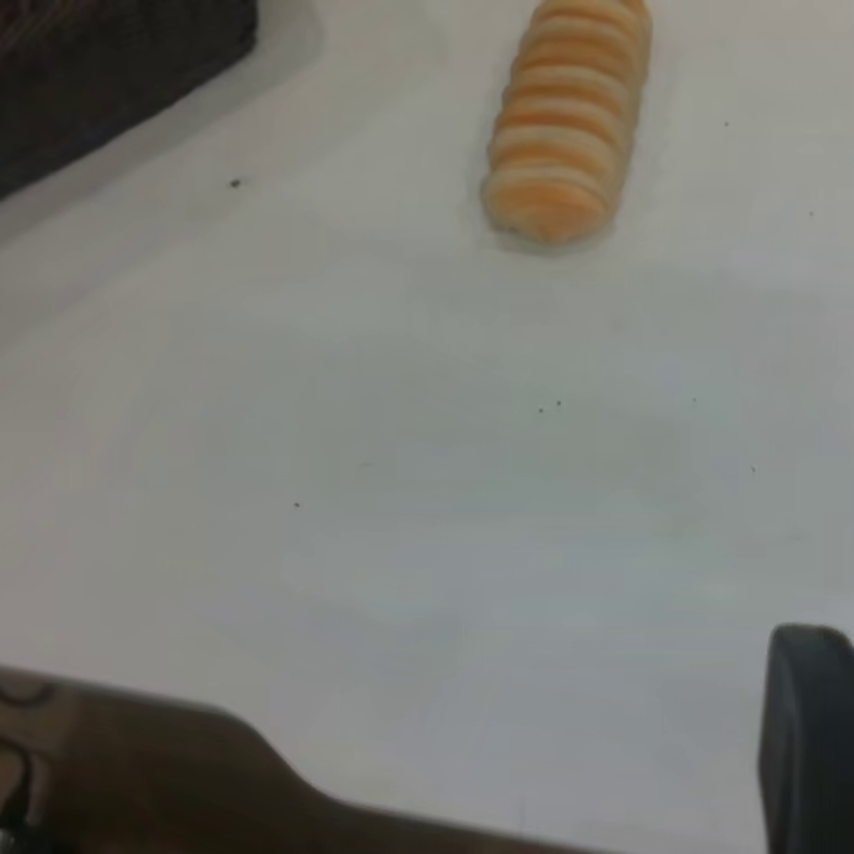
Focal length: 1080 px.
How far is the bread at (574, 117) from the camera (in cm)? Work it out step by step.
True span ≈ 6.1 cm
Edges: (505, 102), (633, 130)
Span in pixels = sqrt((633 - 505)^2 + (130 - 102)^2) = 131 px
Depth = focal length * true span / span in pixels = 1080 * 6.1 / 131 = 50.3 cm
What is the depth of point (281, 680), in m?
0.424
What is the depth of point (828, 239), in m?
0.510
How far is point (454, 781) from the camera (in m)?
0.407
